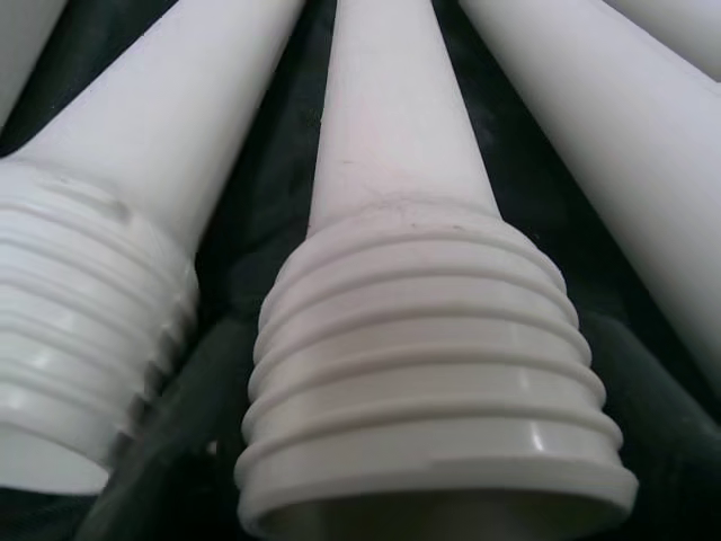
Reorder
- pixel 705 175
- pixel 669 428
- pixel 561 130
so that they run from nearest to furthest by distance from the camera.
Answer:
pixel 669 428 < pixel 705 175 < pixel 561 130

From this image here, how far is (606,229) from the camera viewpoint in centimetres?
11.9

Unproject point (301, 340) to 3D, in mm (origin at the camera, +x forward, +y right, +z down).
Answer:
(61, -8, 11)

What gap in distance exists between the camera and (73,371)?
6.5 cm

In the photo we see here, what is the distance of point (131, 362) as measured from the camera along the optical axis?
0.07m

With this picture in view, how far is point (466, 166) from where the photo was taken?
0.09m

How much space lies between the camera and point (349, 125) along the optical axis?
93 millimetres

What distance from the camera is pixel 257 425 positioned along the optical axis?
0.200ft

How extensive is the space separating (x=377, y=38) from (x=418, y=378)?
93mm

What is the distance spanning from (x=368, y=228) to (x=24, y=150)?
0.07 metres

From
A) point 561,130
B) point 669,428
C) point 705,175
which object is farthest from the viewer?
point 561,130

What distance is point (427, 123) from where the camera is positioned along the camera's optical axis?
91mm

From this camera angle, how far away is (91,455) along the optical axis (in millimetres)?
64

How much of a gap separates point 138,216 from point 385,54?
0.226ft

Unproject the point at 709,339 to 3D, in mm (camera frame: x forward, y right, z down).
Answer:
(86, 66, 15)

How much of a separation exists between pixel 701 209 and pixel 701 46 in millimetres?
66

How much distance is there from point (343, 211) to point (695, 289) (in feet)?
0.23

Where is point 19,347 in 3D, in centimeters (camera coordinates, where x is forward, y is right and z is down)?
(6.3, -4.7, 1.2)

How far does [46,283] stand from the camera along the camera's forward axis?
66 millimetres

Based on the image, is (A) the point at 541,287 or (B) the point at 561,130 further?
(B) the point at 561,130

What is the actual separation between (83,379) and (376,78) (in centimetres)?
8.1

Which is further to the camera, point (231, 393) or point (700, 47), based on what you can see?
point (700, 47)
